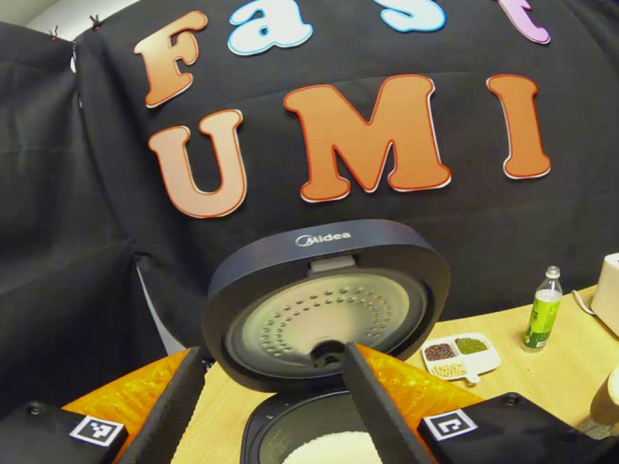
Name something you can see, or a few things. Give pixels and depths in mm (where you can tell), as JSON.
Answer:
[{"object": "light wooden table", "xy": [563, 372]}, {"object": "open dark rice cooker", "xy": [328, 372], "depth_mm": 325}]

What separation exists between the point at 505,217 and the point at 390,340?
511mm

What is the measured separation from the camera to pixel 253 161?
2.335ft

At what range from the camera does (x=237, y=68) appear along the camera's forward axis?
646 mm

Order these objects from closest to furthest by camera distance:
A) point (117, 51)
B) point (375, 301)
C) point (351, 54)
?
point (375, 301) → point (351, 54) → point (117, 51)

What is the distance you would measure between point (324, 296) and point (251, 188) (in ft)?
1.779

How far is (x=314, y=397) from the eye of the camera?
0.326 m

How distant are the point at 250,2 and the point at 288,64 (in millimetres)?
282

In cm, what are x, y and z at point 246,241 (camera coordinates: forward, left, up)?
(78.5, 16.9, -2.9)

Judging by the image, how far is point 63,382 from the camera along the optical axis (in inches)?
19.48

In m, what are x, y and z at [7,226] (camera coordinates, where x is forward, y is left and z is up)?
(0.430, 0.700, 0.009)

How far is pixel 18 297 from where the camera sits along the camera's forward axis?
0.424 metres

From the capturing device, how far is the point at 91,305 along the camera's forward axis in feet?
2.229

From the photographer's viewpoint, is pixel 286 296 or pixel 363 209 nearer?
pixel 286 296

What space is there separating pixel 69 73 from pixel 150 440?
1274 millimetres

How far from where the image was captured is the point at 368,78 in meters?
0.587

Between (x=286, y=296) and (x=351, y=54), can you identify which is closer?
(x=286, y=296)

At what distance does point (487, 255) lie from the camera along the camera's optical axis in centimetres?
63.8
